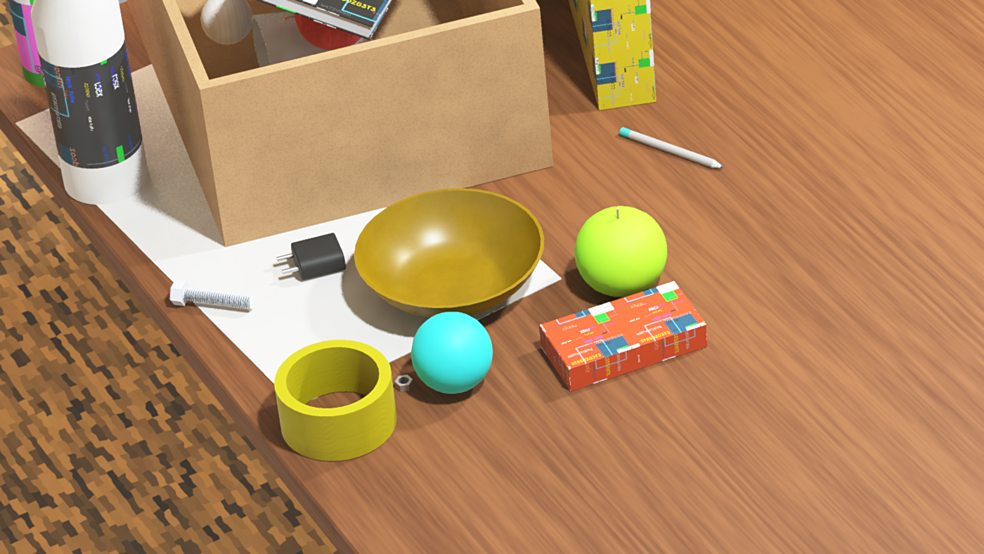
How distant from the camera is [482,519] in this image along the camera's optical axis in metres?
2.825

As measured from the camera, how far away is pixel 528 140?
3.147 m

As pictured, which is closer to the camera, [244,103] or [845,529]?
[845,529]

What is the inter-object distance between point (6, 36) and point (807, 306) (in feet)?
6.410

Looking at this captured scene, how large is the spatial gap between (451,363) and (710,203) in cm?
33.5

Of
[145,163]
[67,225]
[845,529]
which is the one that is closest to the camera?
[845,529]

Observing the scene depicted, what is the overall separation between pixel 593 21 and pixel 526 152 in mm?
132

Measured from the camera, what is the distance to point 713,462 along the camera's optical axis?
285.5 centimetres

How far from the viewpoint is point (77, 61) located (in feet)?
10.116

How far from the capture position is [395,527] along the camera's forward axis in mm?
2826

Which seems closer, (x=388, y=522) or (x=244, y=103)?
(x=388, y=522)

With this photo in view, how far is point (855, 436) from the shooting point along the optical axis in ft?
9.401

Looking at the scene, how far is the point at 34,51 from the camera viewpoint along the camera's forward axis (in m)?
3.305

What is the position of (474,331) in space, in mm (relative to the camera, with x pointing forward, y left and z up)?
(2913, 14, -44)

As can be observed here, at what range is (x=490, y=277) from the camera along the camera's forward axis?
10.011 ft

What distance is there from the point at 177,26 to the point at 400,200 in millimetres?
248

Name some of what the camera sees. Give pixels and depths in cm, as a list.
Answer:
- plug [315,256]: 306.6 cm
- bolt [209,297]: 304.7 cm

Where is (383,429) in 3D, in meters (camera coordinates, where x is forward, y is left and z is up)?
(2.896, 0.088, -0.123)
